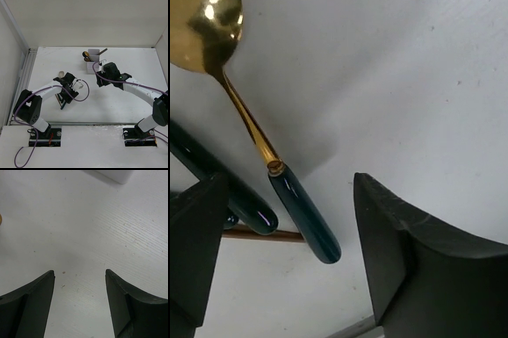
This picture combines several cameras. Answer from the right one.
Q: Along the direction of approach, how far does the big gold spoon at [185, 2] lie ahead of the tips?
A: 0.035 metres
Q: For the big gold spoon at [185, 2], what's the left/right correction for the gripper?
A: 0.036 metres left
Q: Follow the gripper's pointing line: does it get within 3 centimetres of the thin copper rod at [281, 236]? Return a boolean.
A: False
